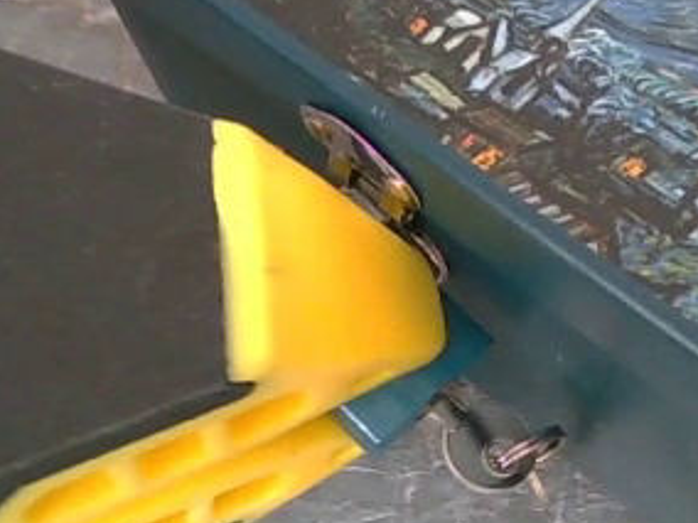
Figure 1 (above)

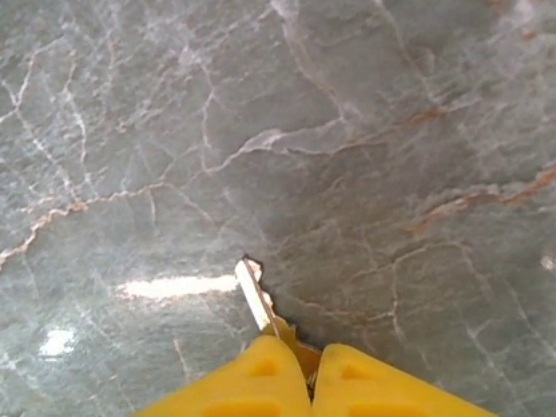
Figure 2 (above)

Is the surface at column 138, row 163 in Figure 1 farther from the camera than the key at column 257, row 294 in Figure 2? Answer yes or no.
yes

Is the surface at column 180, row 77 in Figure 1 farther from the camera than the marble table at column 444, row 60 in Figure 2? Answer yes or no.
yes

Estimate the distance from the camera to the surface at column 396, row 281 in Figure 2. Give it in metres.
0.088 m

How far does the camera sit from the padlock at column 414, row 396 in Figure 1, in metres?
0.136 m

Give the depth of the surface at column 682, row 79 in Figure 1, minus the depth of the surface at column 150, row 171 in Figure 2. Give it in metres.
0.030 m

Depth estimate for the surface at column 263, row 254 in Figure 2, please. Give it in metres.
0.092 m

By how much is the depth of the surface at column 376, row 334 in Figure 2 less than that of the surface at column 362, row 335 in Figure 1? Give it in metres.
0.032 m

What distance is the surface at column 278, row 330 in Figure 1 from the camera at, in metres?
0.112 m

